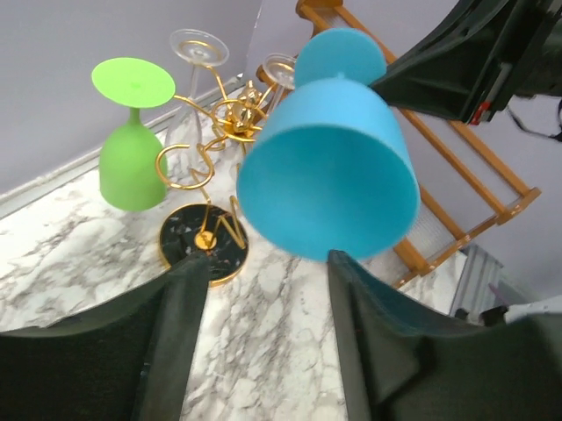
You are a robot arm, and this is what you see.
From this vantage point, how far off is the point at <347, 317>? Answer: 0.107 m, roughly.
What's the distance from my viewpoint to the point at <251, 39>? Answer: That's 0.855 m.
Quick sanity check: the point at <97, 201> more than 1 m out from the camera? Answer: no
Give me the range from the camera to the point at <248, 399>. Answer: 0.497 m.
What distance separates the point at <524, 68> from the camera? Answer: 0.242 m from the camera.
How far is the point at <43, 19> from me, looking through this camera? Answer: 0.422 m, roughly.
